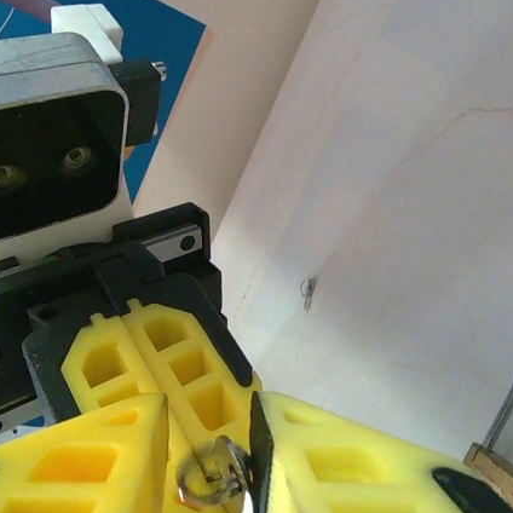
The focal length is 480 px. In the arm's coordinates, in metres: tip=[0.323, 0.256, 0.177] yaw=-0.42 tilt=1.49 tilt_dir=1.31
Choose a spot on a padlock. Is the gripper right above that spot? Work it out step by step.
Padlock: at (512, 482)
Going straight down, the gripper lands: right of the image
Gap right in the image: about -0.039 m
Gap up in the image: about 0.039 m
Image right, in the arm's axes = (cos(yaw), sin(yaw)) = (cos(-0.42), sin(-0.42)) = (0.913, -0.408)
Image up, in the arm's axes = (-sin(yaw), cos(yaw)) = (0.408, 0.913)
Move = gap right * image right + gap up * image up = -0.039 * (0.913, -0.408) + 0.039 * (0.408, 0.913) = (-0.020, 0.052) m
Goal = tip + move = (0.323, 0.256) + (-0.020, 0.052) = (0.303, 0.308) m
Length of the move = sqrt((-0.020)^2 + 0.052^2) = 0.056 m
Lined up (within 0.02 m)? 0.056 >= 0.02, so no
